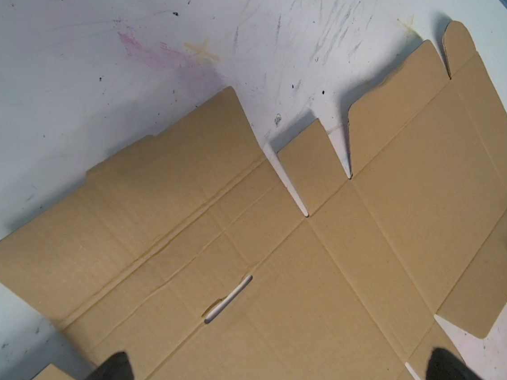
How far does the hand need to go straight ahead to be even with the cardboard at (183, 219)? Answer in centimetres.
9.3 centimetres
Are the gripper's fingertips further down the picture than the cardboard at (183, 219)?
yes
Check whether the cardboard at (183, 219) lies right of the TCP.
no
